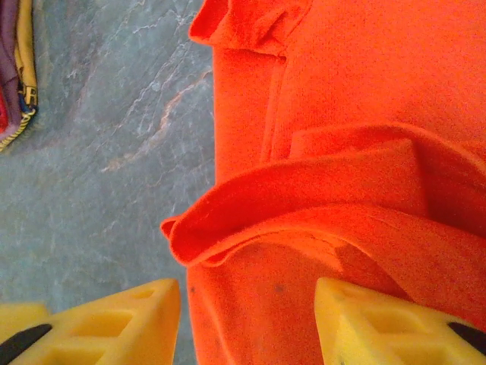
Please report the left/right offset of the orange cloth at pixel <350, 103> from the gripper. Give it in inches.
right: 1.6in

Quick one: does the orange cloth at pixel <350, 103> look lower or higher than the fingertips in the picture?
higher

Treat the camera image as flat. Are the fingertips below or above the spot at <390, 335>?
above

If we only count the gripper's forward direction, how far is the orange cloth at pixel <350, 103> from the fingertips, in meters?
0.049m

